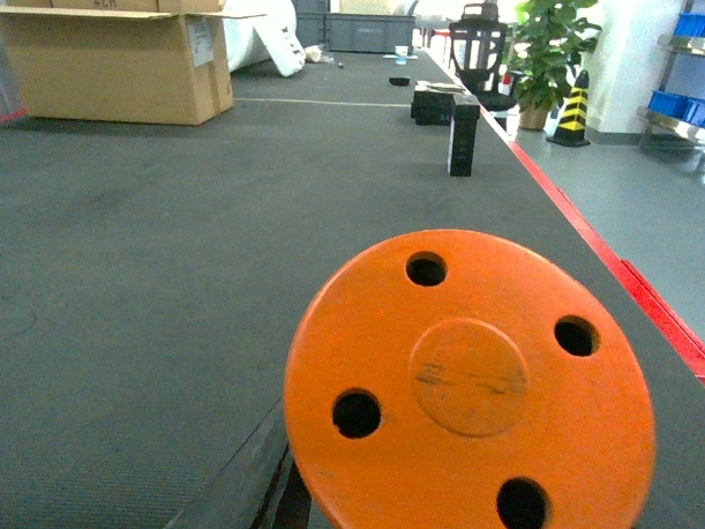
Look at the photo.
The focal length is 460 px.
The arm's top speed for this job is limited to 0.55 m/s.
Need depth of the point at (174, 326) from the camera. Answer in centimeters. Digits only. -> 46.6
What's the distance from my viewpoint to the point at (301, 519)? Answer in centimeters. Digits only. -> 8.1
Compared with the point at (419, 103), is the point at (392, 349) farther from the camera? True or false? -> False
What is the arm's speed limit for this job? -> 0.55 m/s
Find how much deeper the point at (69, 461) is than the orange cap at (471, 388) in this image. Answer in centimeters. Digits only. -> 25.9
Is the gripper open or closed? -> Can't tell from this view
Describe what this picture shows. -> A large orange disc with four dark holes is close to the camera above a long dark grey mat, with a cardboard box, a black chair, a plant and a black and yellow cone further back.
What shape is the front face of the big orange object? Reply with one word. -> Round
